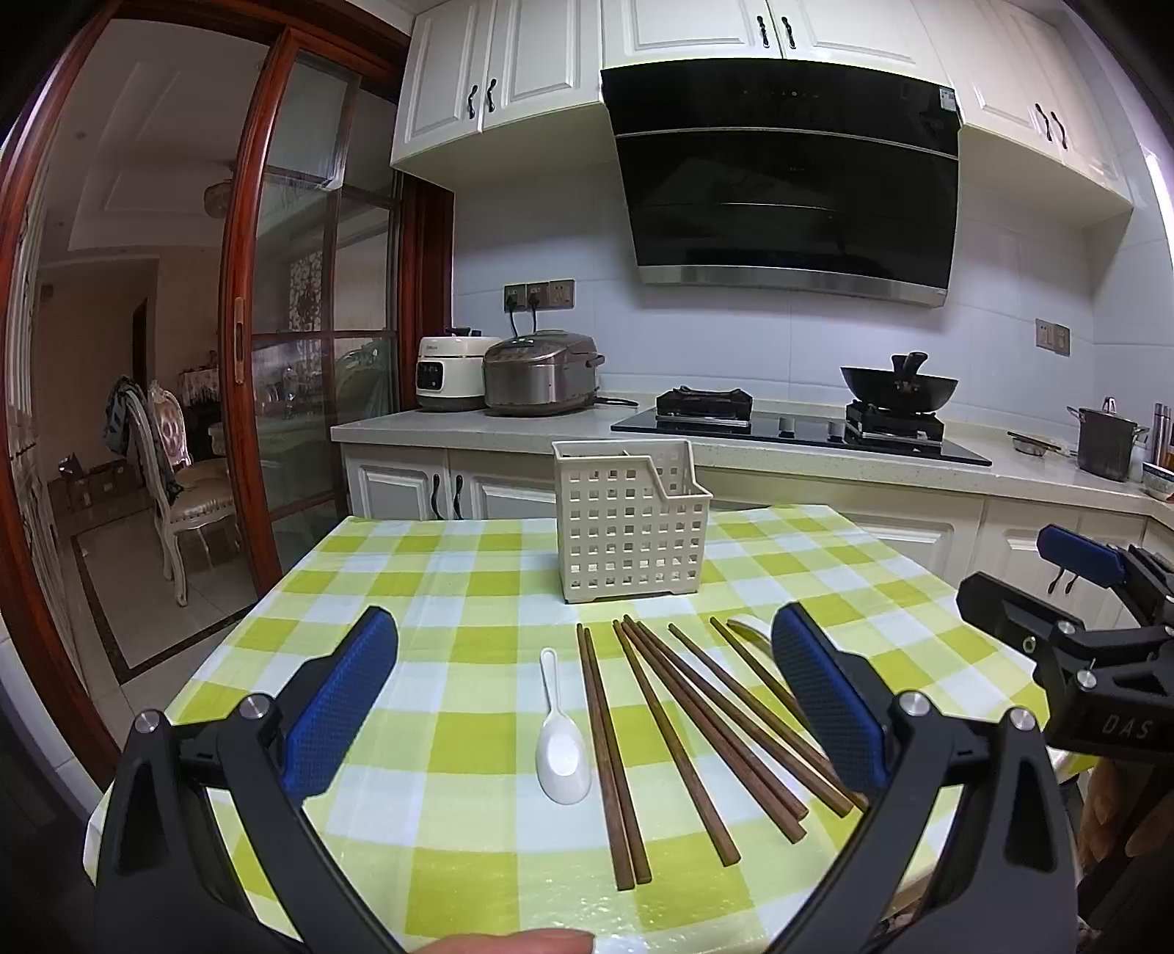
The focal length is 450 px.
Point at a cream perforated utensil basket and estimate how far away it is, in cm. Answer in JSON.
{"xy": [633, 505], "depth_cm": 41.6}
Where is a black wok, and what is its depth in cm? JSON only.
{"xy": [907, 392], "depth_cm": 75.6}
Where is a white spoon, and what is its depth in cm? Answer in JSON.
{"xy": [560, 759], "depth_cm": 23.1}
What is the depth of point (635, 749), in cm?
25.6
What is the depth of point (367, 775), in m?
0.217
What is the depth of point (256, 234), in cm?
82.7
